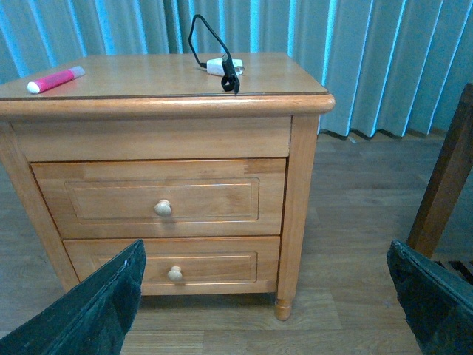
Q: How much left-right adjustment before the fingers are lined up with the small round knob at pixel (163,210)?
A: From here, 11.8 cm left.
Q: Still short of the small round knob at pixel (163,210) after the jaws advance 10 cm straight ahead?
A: yes
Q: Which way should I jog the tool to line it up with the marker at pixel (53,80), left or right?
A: Left, judging by the image.
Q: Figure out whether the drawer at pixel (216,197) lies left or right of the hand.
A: I'd say left.
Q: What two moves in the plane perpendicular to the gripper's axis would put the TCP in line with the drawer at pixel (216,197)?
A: You'd move 4.1 cm left and 17.9 cm down.
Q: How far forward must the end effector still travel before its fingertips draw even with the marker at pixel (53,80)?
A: Looks like 34.6 cm.
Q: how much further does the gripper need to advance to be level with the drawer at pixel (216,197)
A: Around 30.3 cm to go.
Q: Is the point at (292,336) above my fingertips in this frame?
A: No.
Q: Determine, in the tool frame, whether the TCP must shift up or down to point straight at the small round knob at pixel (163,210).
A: Go down.
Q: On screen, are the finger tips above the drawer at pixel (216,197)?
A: No.
